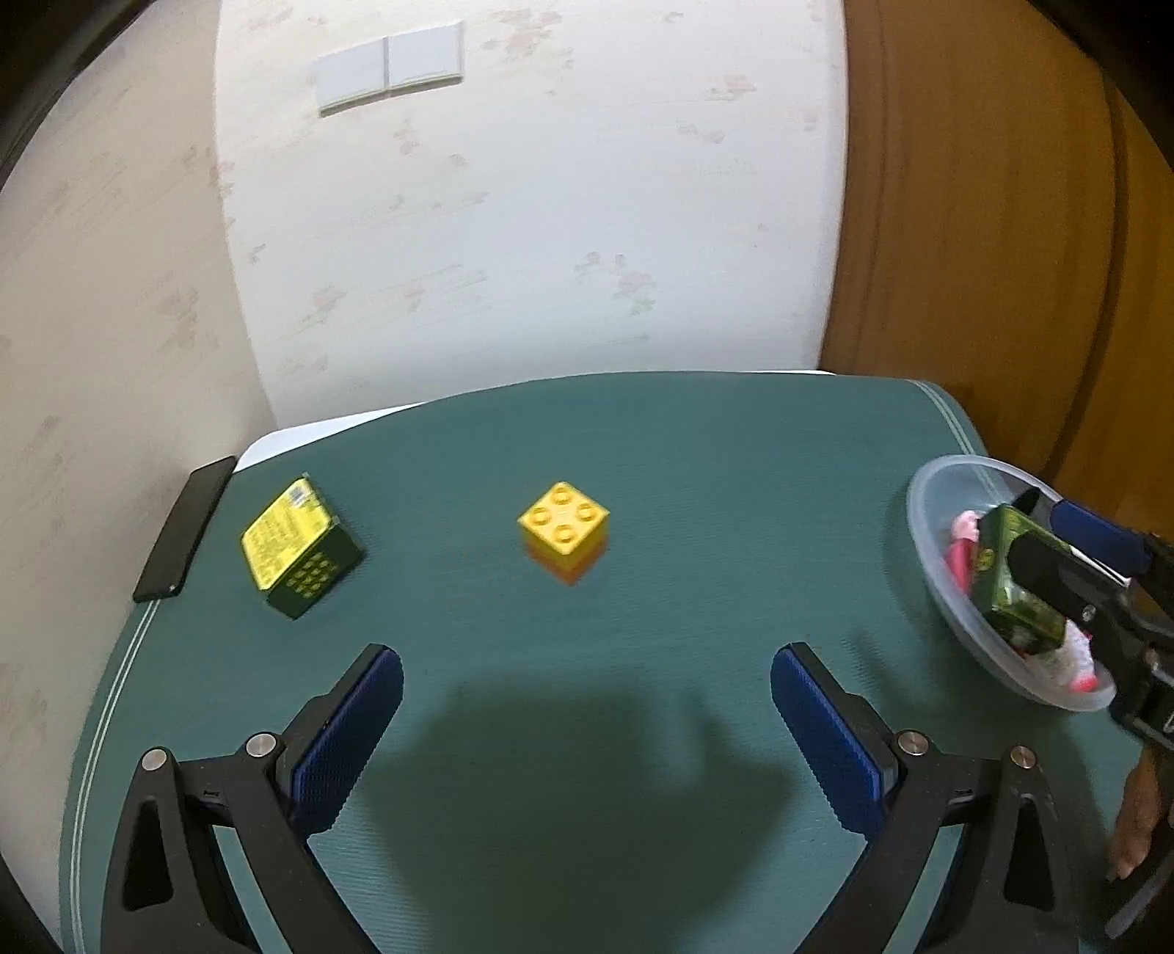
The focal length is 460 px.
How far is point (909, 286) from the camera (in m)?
0.387
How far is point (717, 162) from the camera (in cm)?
41.7
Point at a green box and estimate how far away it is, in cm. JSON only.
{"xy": [299, 548], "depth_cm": 20.9}
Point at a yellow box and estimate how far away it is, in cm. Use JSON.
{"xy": [564, 528], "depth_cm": 21.6}
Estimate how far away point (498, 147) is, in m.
0.375
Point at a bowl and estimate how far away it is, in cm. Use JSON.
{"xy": [952, 485], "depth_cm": 25.2}
